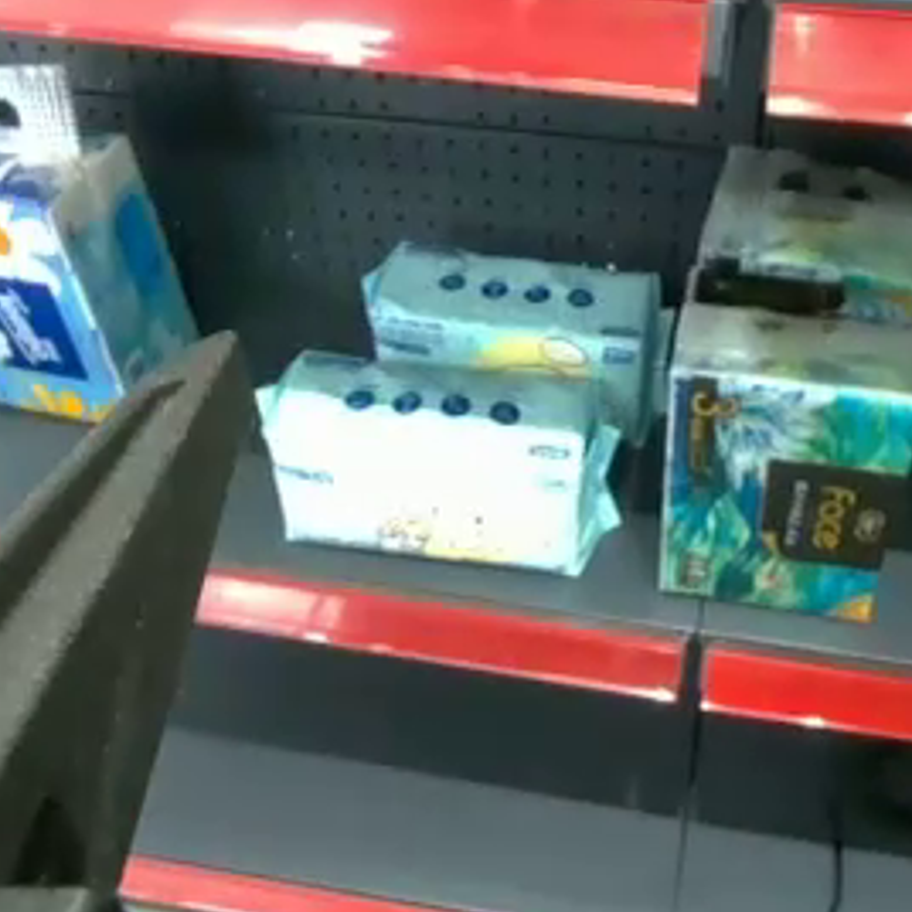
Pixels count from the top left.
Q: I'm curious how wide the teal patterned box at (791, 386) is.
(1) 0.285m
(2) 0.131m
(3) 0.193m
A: (2)
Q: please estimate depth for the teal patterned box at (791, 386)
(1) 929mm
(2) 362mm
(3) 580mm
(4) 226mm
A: (3)
